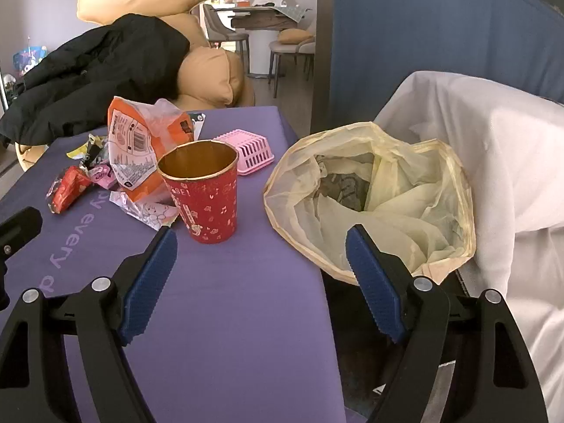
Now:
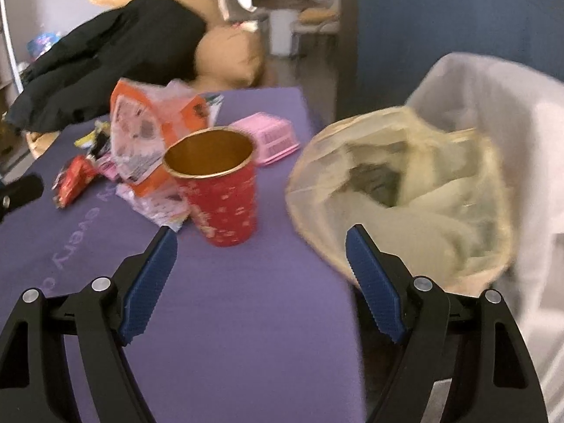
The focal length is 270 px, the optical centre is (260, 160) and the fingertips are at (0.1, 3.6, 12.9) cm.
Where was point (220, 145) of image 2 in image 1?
[207, 153]
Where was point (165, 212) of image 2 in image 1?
[156, 215]
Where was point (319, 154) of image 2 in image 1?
[292, 164]
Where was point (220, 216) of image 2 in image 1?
[207, 214]
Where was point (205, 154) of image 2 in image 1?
[194, 161]
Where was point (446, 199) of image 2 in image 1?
[411, 203]
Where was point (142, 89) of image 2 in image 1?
[135, 106]
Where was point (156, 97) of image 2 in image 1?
[147, 113]
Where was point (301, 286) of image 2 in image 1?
[279, 275]
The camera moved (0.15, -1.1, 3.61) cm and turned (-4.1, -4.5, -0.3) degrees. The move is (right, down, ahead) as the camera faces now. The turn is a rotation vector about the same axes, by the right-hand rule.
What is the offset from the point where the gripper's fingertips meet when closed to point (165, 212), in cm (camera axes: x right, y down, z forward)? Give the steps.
Match in image 1: (156, 215)
Lens distortion: too large to triangulate
Estimated depth ~ 24.7 cm
Right of the camera ~ -9.3 cm
Down from the camera ~ 5.0 cm
Offset = (right, down, depth) - fingertips = (-9.3, 5.0, 24.7) - (0.1, 3.6, 12.9) = (-9.4, 1.4, 11.8) cm
Between the fingers? no
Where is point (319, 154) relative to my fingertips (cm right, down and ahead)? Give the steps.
Match in image 1: (292, 164)
Lens distortion: small
Corrected for the turn = (292, 164) rotated by (4.1, 4.5, 0.3) degrees = (314, 145)
Shift in y = 145 - 154 = -9 px, too small to triangulate
Estimated depth ~ 29.3 cm
Right of the camera = (x - centre x) * depth / focal length = (319 - 260) * 29.3 / 270 = 6.4 cm
Down from the camera = (y - centre y) * depth / focal length = (154 - 160) * 29.3 / 270 = -0.7 cm
Offset = (right, down, depth) - fingertips = (6.4, -0.7, 29.3) - (0.1, 3.6, 12.9) = (6.3, -4.3, 16.4) cm
Between the fingers? no
